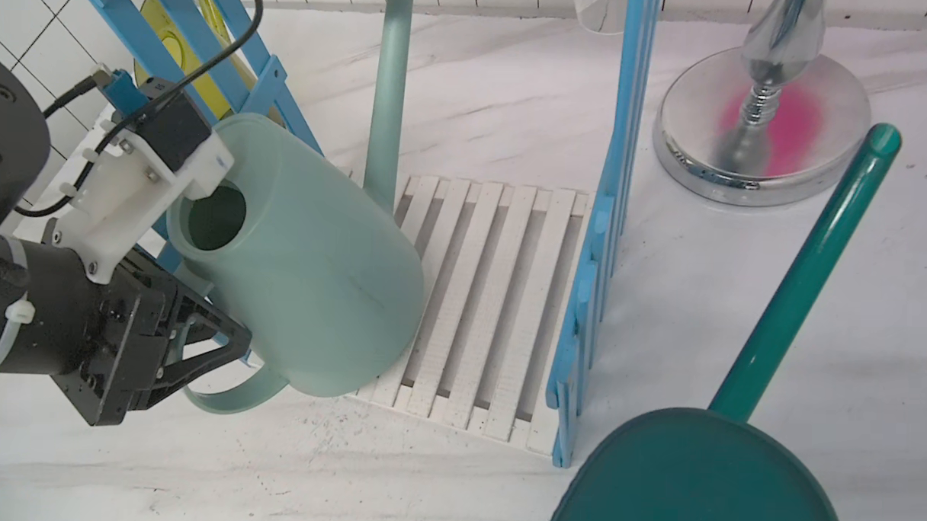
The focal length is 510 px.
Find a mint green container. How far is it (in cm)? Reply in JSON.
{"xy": [307, 258], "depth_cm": 29.0}
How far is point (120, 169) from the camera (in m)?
0.232
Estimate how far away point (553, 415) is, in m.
0.376
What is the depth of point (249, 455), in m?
0.445
